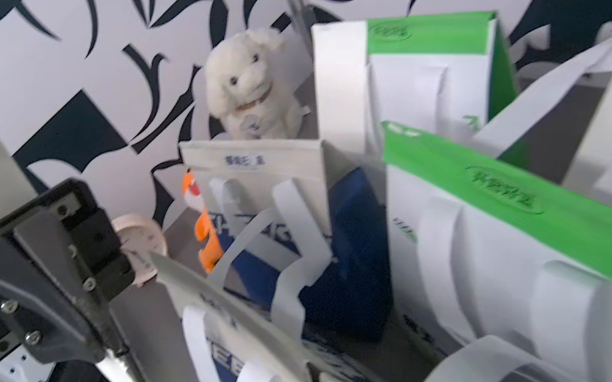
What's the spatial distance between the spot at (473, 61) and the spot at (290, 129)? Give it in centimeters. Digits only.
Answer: 44.8
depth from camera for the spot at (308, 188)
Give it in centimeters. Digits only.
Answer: 39.3
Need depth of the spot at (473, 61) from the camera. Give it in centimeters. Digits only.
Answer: 40.2
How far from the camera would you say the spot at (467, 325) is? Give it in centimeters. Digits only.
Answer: 31.6
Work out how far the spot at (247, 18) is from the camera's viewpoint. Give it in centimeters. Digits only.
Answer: 89.3
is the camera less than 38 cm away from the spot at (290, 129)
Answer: No
